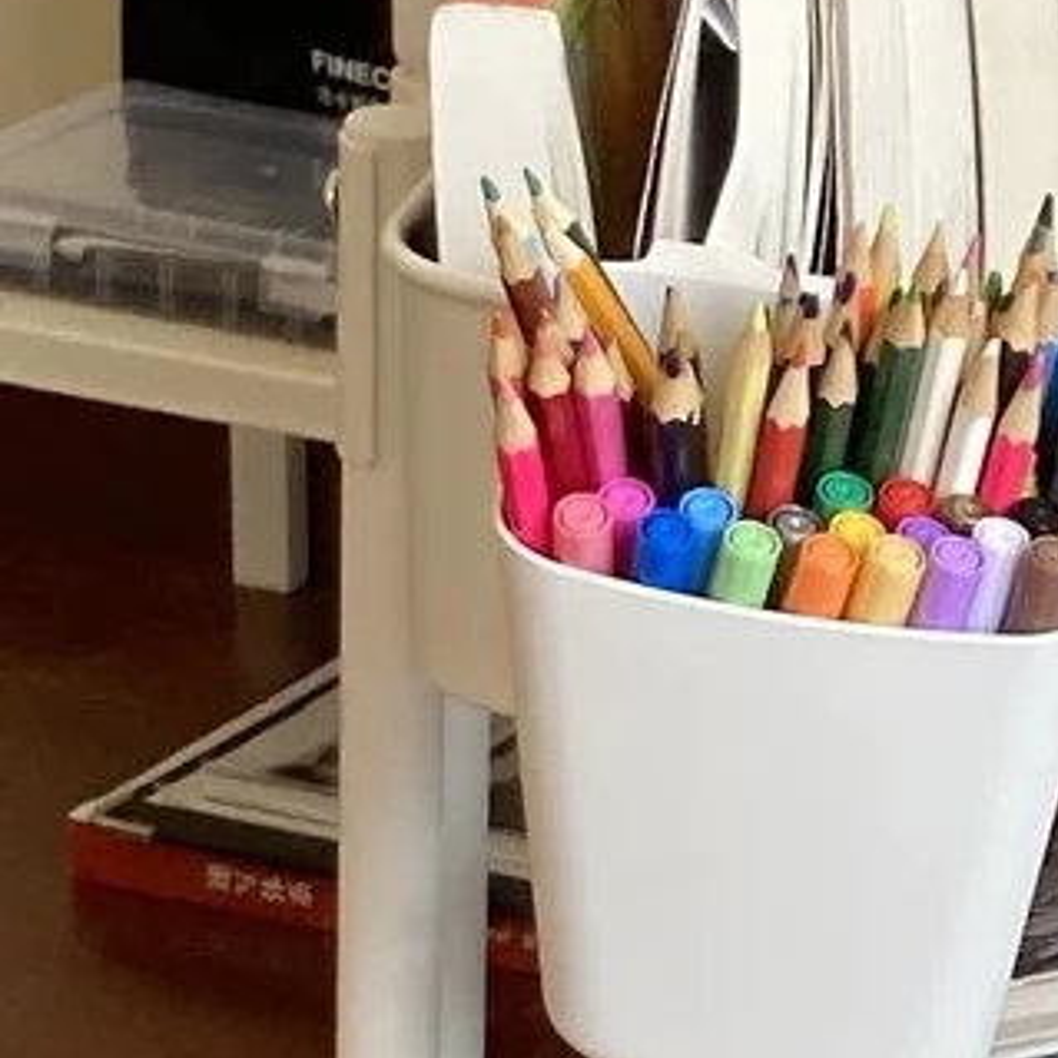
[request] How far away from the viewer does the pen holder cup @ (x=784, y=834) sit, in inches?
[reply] approximately 56.5 inches
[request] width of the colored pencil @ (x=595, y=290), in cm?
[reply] approximately 0.8 centimetres
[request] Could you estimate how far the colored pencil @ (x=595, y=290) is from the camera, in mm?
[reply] approximately 1427 millimetres
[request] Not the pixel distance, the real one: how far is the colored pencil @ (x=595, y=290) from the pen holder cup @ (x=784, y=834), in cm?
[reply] approximately 13.4 centimetres
